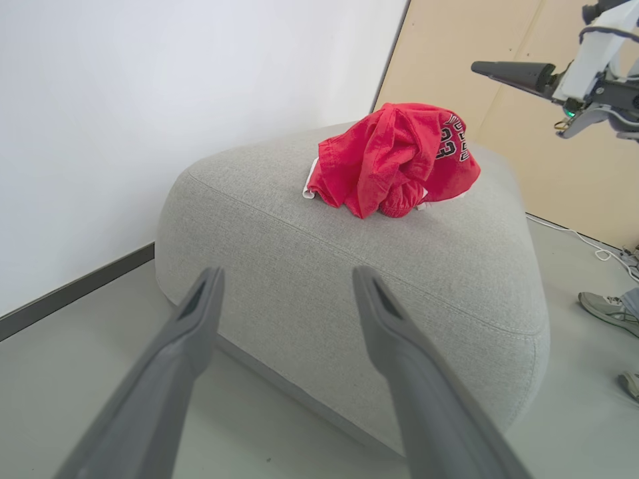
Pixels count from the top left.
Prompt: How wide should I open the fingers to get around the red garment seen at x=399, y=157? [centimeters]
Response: I'd put it at 12.7 cm.

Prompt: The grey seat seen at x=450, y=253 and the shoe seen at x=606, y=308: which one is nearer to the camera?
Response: The grey seat is in front.

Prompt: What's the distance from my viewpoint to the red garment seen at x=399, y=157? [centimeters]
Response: About 35.1 cm from the camera.

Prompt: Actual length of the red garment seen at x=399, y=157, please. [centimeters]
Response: It's about 18.5 cm long.

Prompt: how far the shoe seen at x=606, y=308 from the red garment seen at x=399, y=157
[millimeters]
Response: My estimate is 1146 mm.

